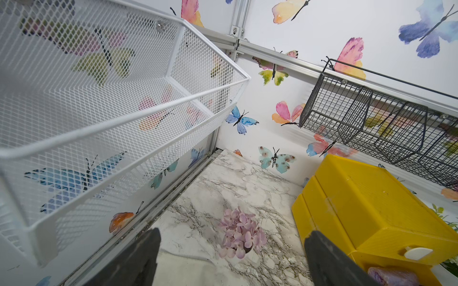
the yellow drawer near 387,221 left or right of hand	right
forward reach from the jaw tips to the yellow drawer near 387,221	125 mm
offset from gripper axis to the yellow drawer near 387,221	right: 264 mm, down: 141 mm
